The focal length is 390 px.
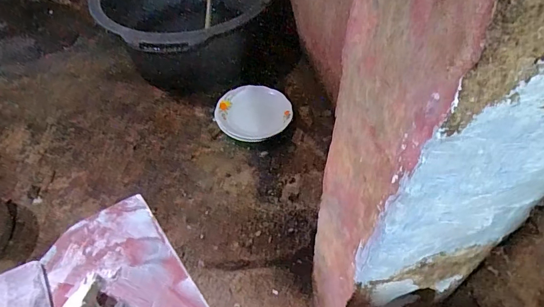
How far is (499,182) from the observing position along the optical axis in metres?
0.321

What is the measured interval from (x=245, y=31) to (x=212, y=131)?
13.17 inches

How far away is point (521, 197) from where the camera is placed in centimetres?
36.7

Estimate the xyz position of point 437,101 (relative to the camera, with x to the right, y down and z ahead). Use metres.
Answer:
(0.102, -0.032, 0.244)

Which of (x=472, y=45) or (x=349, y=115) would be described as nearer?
(x=472, y=45)

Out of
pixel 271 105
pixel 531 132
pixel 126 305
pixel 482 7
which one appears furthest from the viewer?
pixel 271 105

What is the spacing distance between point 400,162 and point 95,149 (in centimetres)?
93.7

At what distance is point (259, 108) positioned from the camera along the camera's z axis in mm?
1115

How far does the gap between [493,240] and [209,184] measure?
67.3cm

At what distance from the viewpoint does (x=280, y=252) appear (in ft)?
2.786

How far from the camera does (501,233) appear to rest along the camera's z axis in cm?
44.9

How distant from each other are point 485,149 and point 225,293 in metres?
0.625

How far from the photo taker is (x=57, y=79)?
1161 mm

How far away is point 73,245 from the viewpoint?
0.865 ft

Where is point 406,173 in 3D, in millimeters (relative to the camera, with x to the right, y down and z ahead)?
(103, 15, 301)

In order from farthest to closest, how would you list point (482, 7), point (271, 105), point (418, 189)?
1. point (271, 105)
2. point (418, 189)
3. point (482, 7)

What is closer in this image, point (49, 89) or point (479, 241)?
point (479, 241)

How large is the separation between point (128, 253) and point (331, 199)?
28.9cm

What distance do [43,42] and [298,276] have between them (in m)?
0.967

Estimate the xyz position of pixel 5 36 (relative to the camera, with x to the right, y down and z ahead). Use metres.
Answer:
(-0.684, -0.301, 1.015)

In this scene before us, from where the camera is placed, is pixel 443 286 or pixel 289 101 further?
pixel 289 101

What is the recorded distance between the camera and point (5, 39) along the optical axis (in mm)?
1014

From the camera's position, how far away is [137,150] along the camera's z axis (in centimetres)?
106.4
